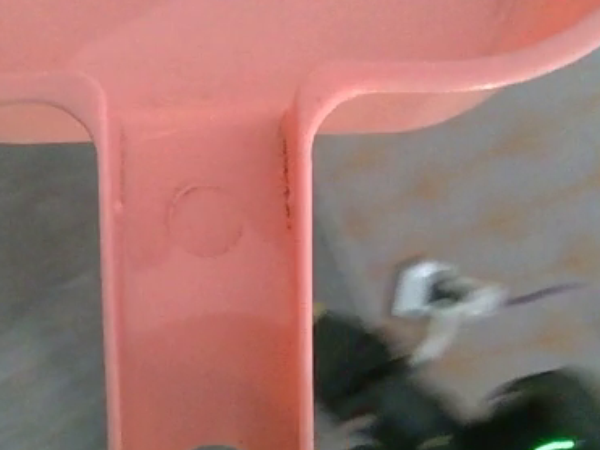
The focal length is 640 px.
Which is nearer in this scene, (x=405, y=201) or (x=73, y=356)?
(x=73, y=356)

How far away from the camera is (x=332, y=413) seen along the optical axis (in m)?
0.395

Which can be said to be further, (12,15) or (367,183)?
(367,183)

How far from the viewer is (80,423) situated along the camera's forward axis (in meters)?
0.475

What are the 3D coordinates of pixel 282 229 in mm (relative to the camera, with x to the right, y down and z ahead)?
(-2, 1, 76)

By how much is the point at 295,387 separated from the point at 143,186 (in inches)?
1.18

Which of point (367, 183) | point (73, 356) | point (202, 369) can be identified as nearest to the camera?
point (202, 369)

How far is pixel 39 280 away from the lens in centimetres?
49.8

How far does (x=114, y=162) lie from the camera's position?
69mm

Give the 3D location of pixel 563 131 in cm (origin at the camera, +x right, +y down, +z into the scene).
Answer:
(26.5, -9.3, 70.0)

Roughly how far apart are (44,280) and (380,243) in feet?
1.547

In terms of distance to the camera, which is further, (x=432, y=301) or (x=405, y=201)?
(x=405, y=201)

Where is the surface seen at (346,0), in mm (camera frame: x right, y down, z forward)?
(8, -40, 119)

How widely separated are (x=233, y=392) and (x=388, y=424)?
335mm

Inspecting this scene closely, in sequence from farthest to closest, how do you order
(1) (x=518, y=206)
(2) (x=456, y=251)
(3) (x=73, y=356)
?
(2) (x=456, y=251) > (1) (x=518, y=206) > (3) (x=73, y=356)

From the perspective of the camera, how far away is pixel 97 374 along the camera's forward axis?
503mm

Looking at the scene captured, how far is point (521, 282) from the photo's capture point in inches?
29.45

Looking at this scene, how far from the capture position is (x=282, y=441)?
76 millimetres

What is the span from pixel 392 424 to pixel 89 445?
0.797ft

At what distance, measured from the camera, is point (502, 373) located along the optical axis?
0.779 metres

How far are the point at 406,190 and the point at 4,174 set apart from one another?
48.6cm

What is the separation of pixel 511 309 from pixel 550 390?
1.315 ft

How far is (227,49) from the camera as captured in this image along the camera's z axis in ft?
0.377
